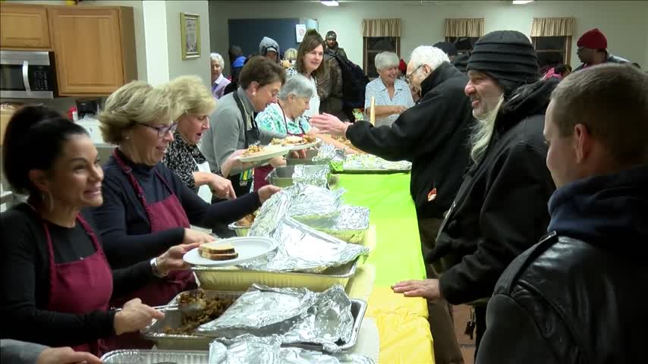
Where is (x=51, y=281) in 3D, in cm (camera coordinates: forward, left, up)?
(101, 51, -19)

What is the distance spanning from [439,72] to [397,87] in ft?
7.89

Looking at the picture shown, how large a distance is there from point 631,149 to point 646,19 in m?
10.3

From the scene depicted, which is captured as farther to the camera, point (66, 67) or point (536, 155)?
point (66, 67)

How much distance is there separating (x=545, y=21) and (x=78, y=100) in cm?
992

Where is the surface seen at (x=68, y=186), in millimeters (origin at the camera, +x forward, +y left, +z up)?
(919, 439, -7)

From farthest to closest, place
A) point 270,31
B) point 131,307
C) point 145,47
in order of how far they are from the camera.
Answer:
point 270,31 > point 145,47 > point 131,307

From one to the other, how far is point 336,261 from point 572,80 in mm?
755

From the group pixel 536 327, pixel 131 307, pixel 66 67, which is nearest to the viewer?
pixel 536 327

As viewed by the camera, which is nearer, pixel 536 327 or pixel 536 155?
pixel 536 327

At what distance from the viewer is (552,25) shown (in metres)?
9.63

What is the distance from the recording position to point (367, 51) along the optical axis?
1045 cm

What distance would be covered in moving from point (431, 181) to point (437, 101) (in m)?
0.36

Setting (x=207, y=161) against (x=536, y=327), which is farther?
(x=207, y=161)

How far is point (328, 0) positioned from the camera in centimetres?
887

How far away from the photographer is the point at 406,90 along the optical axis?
16.1 feet

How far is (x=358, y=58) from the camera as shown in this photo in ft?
34.4

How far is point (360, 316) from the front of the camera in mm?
1228

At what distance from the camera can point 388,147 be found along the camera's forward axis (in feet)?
8.30

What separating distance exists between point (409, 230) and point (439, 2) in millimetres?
8855

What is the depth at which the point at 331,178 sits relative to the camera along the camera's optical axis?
2914 millimetres

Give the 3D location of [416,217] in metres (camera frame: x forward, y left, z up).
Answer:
(2.30, -0.40, -0.15)

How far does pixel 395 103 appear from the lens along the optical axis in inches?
191
